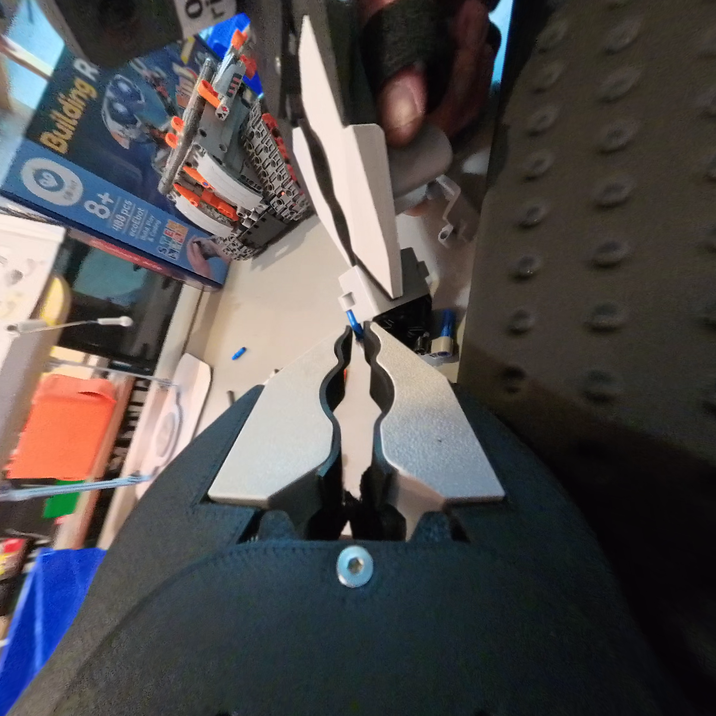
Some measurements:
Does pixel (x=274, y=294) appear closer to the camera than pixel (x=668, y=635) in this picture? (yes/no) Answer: No
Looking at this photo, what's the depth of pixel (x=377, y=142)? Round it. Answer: 11 cm
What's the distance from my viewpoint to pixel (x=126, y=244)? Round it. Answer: 36 cm
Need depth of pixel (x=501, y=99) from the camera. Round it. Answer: 14 cm
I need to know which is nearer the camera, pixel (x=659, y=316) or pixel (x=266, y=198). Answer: Pixel (x=659, y=316)
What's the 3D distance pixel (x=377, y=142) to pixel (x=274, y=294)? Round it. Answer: 23 cm
